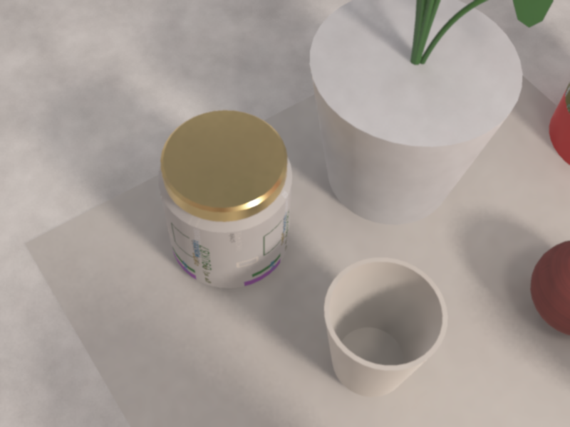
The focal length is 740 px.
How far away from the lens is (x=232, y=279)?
1.685ft

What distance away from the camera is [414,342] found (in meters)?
0.482

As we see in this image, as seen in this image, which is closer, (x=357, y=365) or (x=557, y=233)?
(x=357, y=365)

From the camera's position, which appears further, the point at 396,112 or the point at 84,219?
the point at 84,219

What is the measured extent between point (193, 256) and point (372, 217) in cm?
14.4

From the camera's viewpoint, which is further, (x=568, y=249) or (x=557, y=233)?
(x=557, y=233)

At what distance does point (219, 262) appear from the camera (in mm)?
492

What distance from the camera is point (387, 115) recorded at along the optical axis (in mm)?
459

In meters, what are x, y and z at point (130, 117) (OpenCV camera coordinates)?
(-0.128, -0.080, 0.615)

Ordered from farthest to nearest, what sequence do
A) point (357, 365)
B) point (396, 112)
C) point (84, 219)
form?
point (84, 219) > point (396, 112) > point (357, 365)

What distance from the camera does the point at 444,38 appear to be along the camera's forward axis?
0.495m

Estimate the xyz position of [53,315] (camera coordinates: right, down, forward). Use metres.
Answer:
(-0.162, 0.072, 0.518)

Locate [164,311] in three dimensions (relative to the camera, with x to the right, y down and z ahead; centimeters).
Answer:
(-8.5, 6.9, 52.1)

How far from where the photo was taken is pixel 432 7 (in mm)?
439

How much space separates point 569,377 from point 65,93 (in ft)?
1.488

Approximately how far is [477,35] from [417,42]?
0.058 m

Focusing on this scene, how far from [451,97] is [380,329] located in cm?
16.5

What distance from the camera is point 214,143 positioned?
0.471m

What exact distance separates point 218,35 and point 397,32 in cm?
22.1

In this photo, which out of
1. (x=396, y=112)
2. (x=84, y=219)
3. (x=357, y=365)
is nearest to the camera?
(x=357, y=365)

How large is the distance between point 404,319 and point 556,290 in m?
0.100

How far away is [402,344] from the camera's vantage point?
50.1 cm

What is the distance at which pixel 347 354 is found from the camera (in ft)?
1.385
